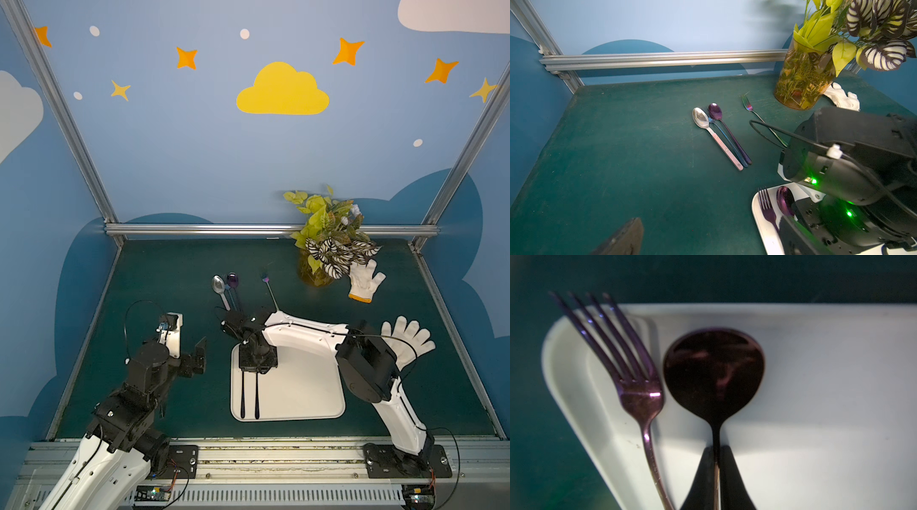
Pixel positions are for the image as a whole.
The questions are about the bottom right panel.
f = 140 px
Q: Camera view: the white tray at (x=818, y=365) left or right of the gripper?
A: right
